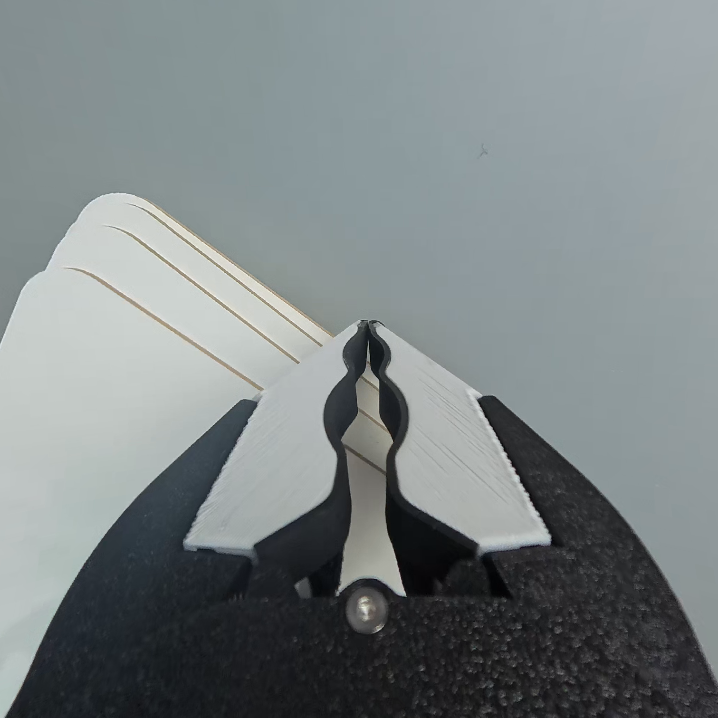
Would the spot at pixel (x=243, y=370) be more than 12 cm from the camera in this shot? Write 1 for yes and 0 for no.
1
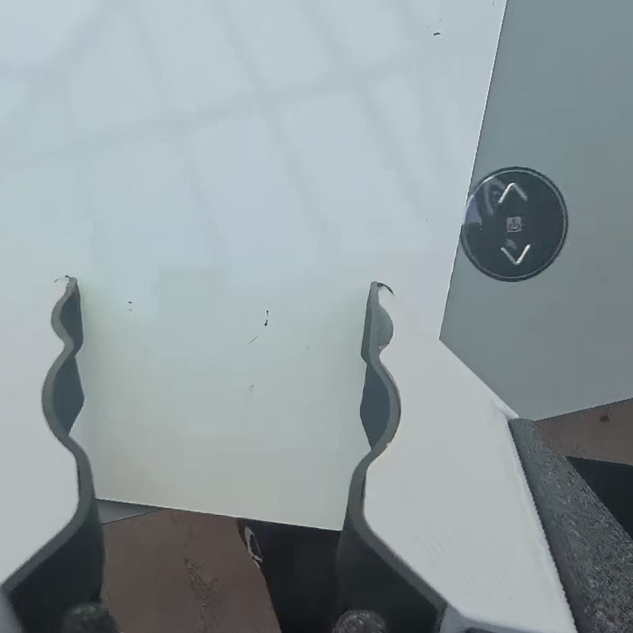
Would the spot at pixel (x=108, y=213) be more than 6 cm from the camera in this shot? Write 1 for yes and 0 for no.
1
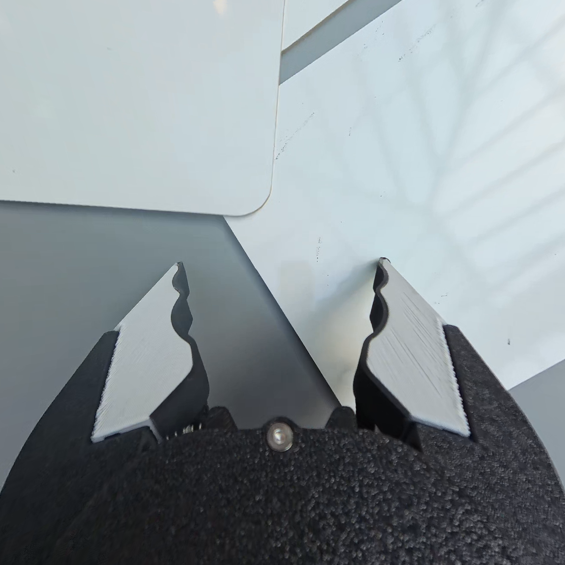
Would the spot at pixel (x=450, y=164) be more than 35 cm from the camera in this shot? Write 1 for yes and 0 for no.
0
